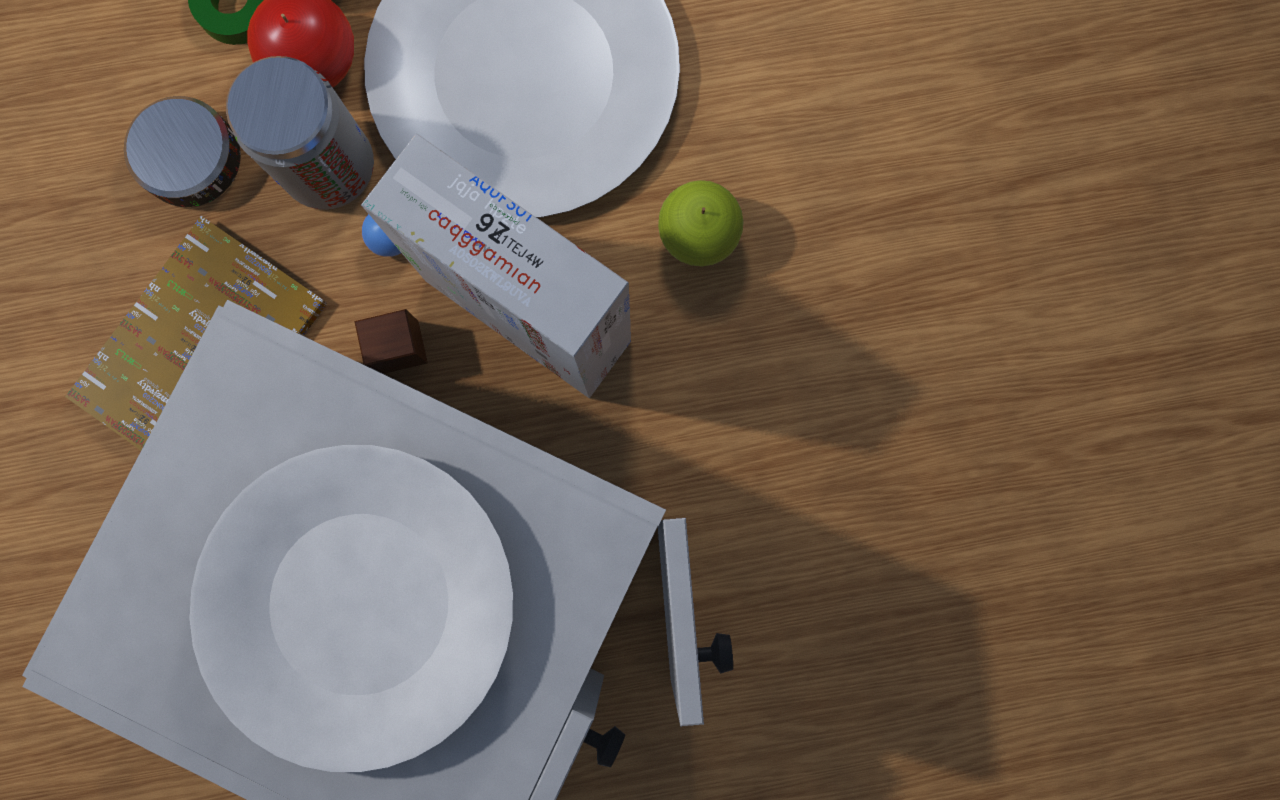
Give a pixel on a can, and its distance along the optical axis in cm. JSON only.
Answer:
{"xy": [182, 151], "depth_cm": 89.8}

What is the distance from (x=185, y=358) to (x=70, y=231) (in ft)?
0.498

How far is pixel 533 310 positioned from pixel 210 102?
427 millimetres

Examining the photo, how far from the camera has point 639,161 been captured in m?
0.915

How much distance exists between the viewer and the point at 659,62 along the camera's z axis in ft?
3.046

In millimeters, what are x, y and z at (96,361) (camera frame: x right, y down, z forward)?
(-437, -31, 900)

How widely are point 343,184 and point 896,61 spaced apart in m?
0.469

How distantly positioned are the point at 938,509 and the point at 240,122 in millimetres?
606

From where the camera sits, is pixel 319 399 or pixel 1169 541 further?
pixel 1169 541

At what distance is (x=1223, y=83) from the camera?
0.942 meters

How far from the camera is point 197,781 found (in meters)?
0.875

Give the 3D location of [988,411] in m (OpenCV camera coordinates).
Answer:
(0.283, 0.009, 0.910)

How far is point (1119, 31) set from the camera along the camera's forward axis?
0.948 m

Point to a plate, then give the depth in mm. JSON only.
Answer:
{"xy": [351, 608], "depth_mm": 674}

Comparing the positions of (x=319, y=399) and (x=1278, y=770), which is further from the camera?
(x=1278, y=770)

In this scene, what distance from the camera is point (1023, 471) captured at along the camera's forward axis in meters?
0.904

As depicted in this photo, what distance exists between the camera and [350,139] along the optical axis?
854 millimetres

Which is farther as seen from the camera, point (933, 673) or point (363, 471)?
point (933, 673)

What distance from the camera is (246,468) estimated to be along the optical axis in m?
0.688
